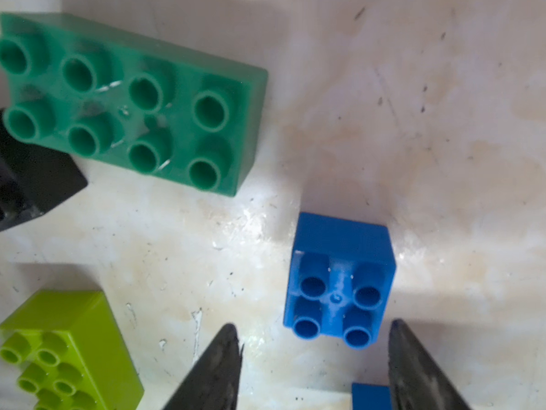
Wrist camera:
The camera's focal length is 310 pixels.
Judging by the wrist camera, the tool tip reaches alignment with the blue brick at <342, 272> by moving up.
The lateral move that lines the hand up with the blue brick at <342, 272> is 0.008 m right.
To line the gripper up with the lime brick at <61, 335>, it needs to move 0.096 m left.
